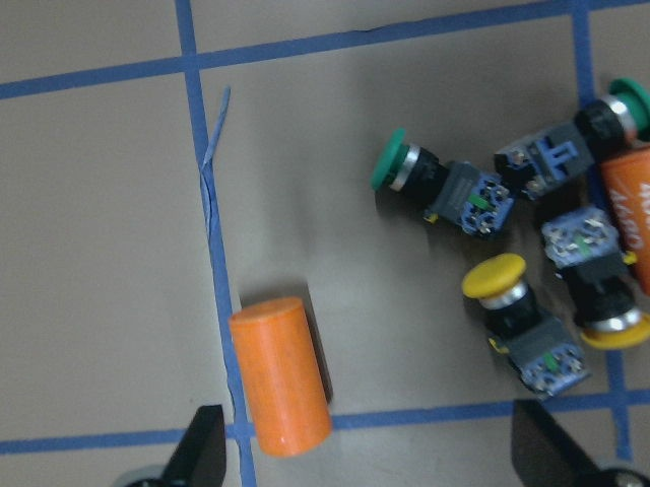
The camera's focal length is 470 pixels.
the loose orange cylinder at (279, 375) distance from viewpoint = 10.6 inches
